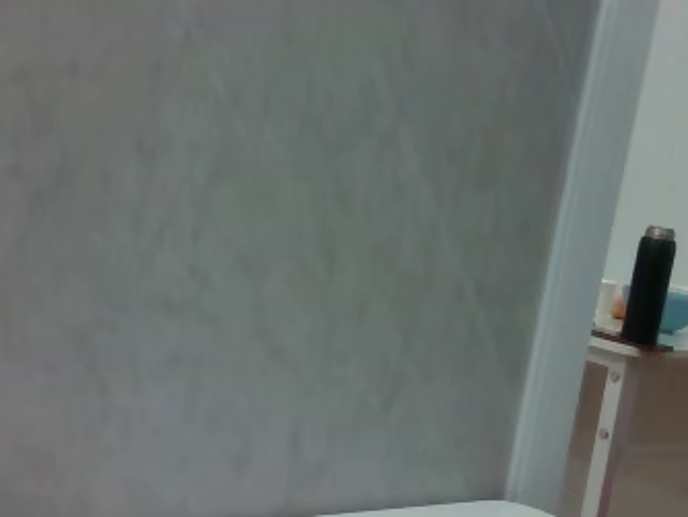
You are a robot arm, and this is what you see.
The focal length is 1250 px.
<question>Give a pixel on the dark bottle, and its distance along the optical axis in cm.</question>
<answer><647, 287>, 214.1 cm</answer>
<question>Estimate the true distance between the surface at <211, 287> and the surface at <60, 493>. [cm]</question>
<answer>14.5</answer>
